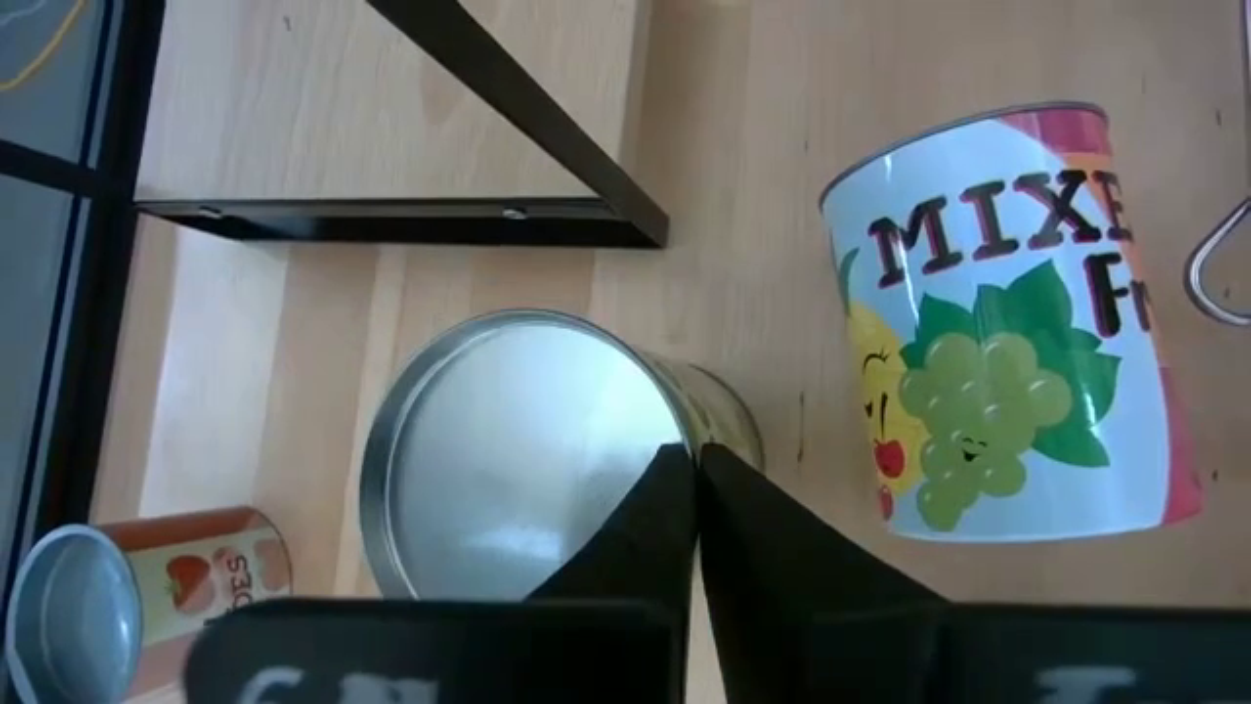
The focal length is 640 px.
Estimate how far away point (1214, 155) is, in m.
0.17
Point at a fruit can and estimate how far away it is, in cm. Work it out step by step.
Location: (1023, 411)
Edges: (958, 121), (1048, 538)
Apparent size = sqrt((1048 - 958)^2 + (538 - 121)^2) = 427 px
Real size ≈ 8.5 cm
Distance = focal length * real size / apparent size = 640 * 8.5 / 427 = 12.7 cm
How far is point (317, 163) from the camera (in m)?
0.20
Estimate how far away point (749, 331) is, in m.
0.20
